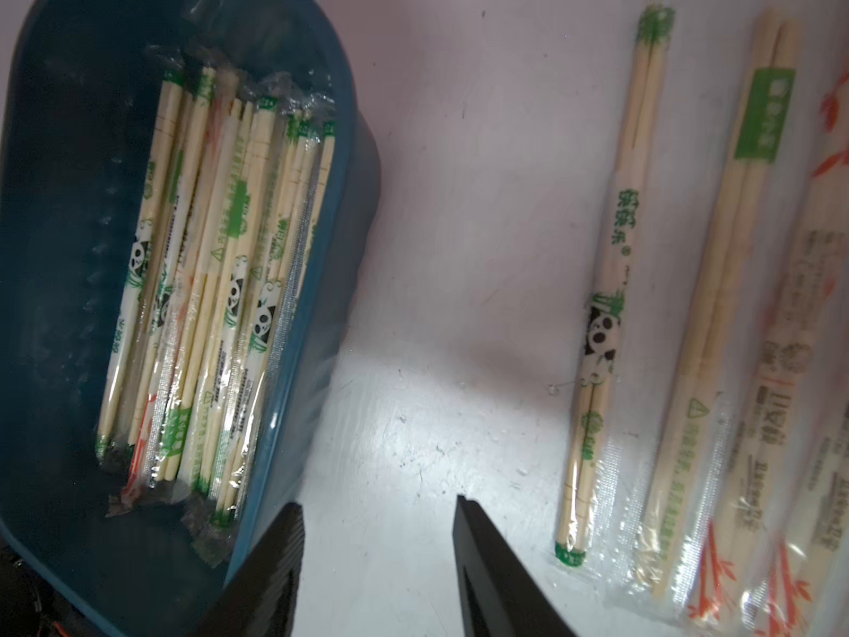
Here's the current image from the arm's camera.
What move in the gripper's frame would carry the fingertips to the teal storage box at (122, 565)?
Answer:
left: 0.127 metres / down: 0.086 metres / forward: 0.039 metres
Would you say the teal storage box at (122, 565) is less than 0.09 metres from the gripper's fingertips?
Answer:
nope
